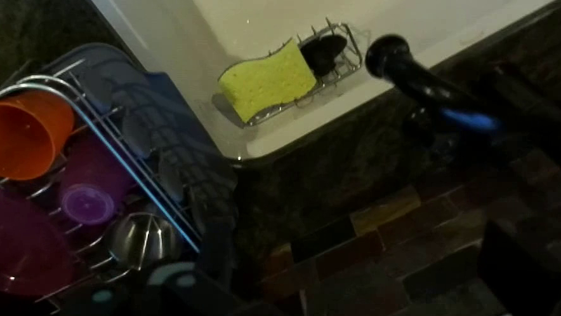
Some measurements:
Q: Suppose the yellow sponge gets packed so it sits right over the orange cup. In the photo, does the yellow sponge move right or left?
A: left
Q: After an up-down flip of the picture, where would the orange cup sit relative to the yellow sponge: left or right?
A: left
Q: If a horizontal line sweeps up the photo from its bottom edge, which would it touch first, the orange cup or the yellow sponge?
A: the orange cup
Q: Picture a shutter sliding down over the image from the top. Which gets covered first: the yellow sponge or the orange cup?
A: the yellow sponge
